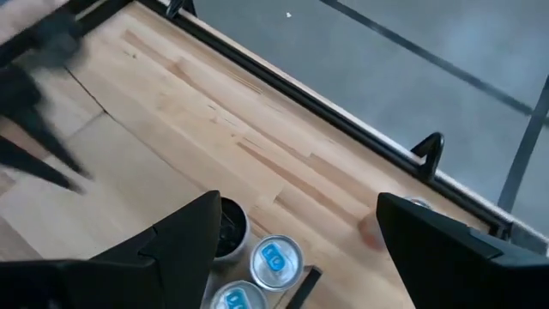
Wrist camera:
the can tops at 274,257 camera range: 26 centimetres.
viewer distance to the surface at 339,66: 169 centimetres.
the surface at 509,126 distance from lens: 160 centimetres.
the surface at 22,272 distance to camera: 3 centimetres.
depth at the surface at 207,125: 51 centimetres.
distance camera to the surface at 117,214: 40 centimetres.
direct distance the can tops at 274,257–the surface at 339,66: 160 centimetres.
